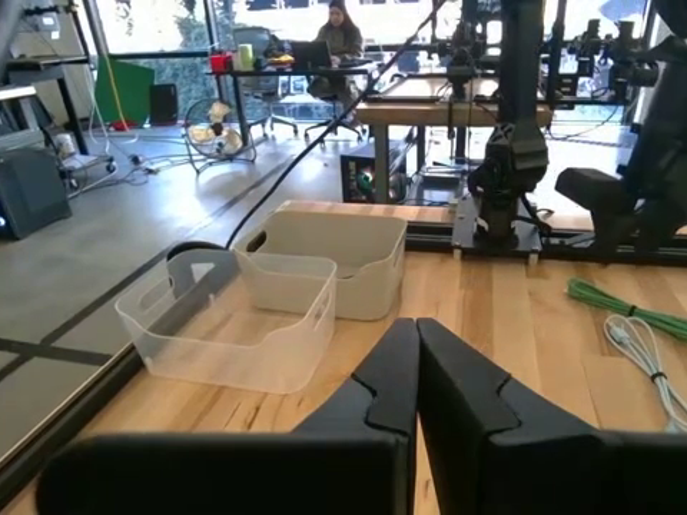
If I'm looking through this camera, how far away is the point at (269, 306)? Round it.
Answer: around 58 cm
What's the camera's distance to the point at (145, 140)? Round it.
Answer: around 479 cm
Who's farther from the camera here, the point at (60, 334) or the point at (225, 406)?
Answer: the point at (60, 334)
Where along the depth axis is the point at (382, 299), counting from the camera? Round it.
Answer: around 54 cm
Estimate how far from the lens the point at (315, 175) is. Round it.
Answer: around 364 cm
